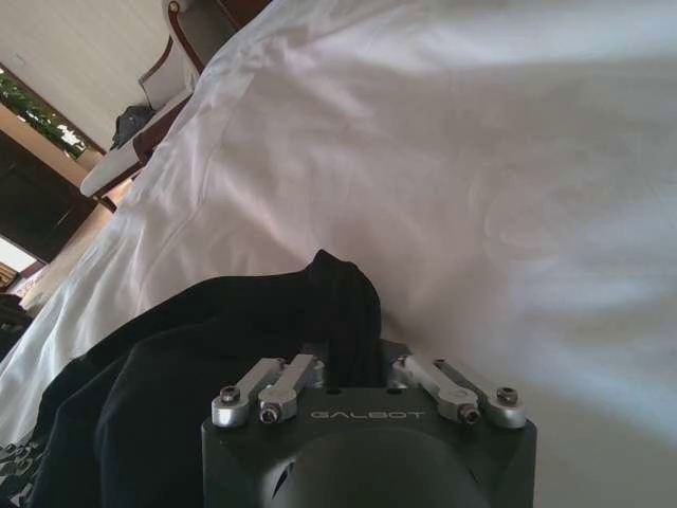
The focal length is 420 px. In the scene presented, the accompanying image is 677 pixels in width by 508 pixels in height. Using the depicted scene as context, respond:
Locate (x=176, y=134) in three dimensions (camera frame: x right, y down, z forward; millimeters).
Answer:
(-333, -259, 878)

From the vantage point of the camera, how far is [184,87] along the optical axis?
130.34 inches

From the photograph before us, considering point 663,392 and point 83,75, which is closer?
point 663,392

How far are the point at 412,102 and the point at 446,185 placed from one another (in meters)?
0.122

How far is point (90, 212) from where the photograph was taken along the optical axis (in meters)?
4.629

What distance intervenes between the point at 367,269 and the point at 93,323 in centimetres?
32.7

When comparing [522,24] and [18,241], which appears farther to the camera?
[18,241]

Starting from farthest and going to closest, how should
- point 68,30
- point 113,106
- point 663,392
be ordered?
point 113,106 > point 68,30 > point 663,392

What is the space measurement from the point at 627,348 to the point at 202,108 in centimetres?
88.9

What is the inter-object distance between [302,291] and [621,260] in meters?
0.158

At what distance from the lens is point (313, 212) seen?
31.3cm

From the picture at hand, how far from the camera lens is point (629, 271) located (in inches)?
6.34

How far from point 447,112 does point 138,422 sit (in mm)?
269

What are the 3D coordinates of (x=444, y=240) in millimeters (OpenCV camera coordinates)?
(61, -9, 225)

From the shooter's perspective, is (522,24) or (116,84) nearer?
(522,24)

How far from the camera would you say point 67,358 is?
41.3cm

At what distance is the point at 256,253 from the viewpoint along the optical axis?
1.095 feet

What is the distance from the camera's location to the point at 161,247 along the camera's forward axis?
17.80 inches

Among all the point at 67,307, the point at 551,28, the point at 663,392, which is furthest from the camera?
the point at 67,307

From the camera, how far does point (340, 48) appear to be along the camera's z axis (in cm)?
51.6

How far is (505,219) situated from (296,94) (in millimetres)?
394

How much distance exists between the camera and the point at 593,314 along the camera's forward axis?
16.1 cm

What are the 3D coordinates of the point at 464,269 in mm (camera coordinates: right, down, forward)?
(66, 6, 208)
